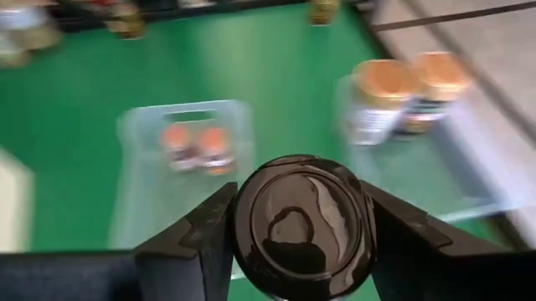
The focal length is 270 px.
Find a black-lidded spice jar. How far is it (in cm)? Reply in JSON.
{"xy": [303, 226], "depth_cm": 8.2}
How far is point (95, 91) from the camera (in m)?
0.441
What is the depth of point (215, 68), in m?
0.469
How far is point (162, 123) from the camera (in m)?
0.340
